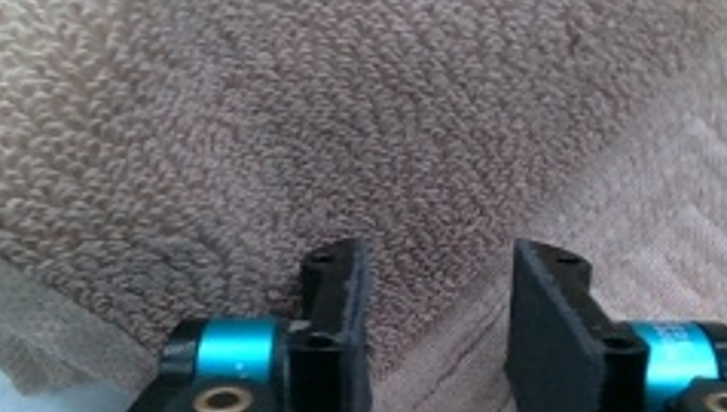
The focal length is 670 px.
Of the surface at (x=297, y=102) and the surface at (x=126, y=257), the more remote from the camera is the surface at (x=297, y=102).
A string stretched from the surface at (x=429, y=276) to the surface at (x=19, y=312) would measure six centimetres.
The depth of the surface at (x=19, y=312) is eight centimetres.
The surface at (x=676, y=328) is at a depth of eight centimetres.
The camera is separated from the surface at (x=248, y=10) by ten centimetres.
Seen from the camera, the surface at (x=429, y=276) lies at a depth of eleven centimetres.
